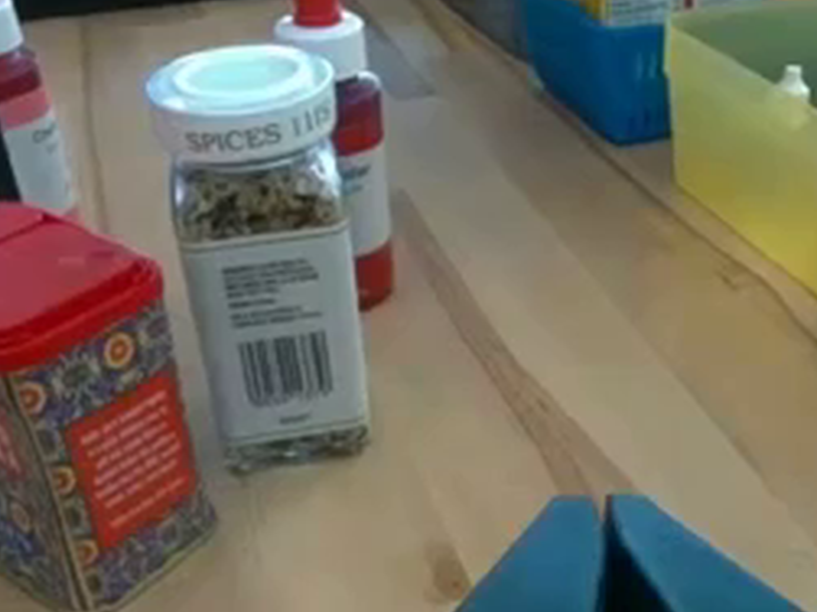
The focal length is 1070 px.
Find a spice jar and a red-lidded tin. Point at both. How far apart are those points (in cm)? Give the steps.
Spice jar: at (242, 99), depth ≈ 24.3 cm
Red-lidded tin: at (11, 301), depth ≈ 22.2 cm
Offset across the image ≈ 6.4 cm
Depth offset = 24.3 − 22.2 = 2.1 cm
Total distance = √(offset across the image² + depth offset²) = √(6.4² + 2.1²) = 6.7 cm
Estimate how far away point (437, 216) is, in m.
0.424
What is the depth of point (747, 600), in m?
0.081
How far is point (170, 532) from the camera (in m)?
0.265
